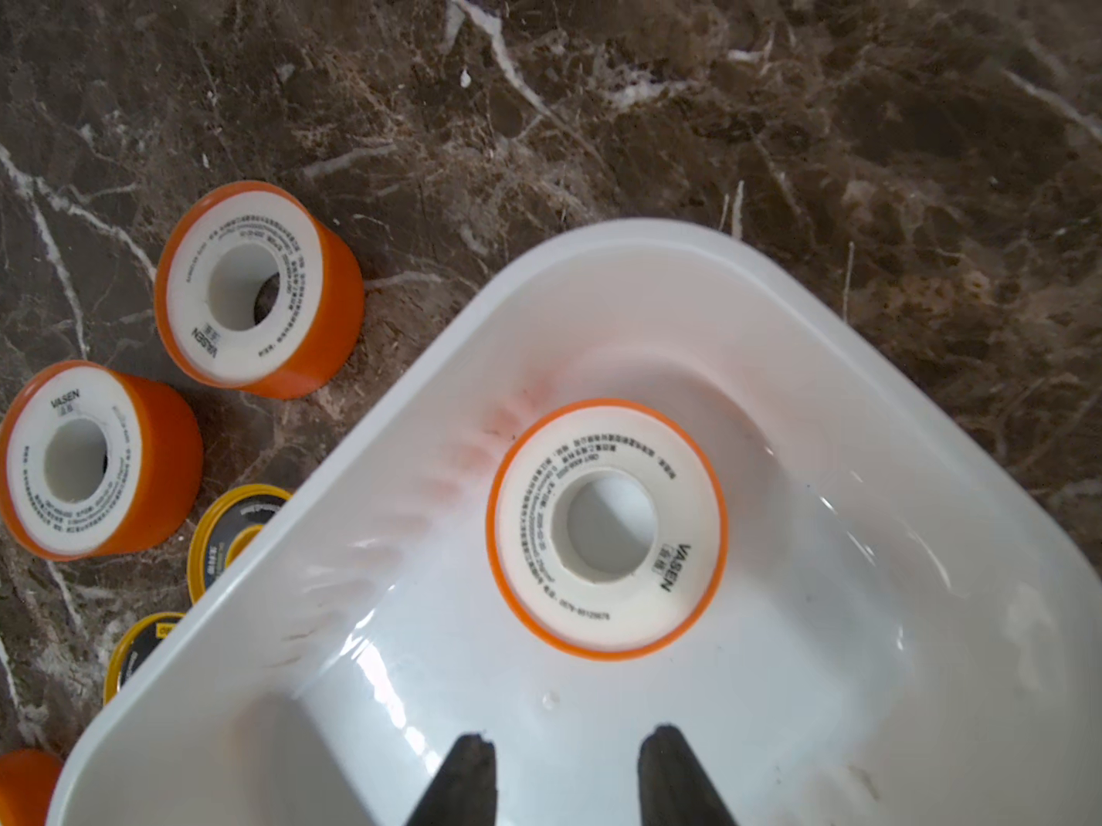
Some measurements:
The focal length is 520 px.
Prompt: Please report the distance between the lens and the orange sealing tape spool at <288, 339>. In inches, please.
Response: Its depth is about 7.2 inches.

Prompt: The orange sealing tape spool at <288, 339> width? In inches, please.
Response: My estimate is 3.1 inches.

